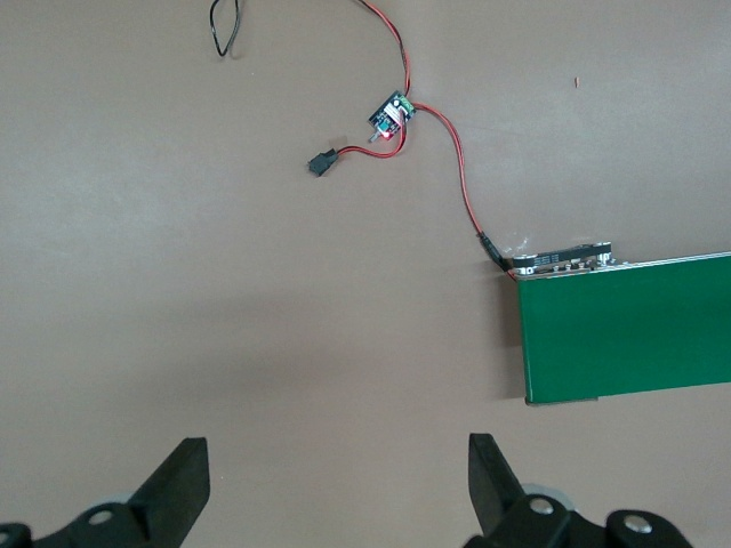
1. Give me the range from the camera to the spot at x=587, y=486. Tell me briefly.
Around 23.9 inches.
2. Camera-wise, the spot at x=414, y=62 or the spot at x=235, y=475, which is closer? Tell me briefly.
Should be the spot at x=414, y=62.
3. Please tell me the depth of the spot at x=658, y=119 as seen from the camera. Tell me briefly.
Around 20.9 inches.
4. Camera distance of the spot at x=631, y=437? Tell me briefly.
Roughly 23.4 inches.
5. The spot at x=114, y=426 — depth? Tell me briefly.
Estimated at 24.5 inches.
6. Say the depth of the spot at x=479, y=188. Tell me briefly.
21.8 inches.
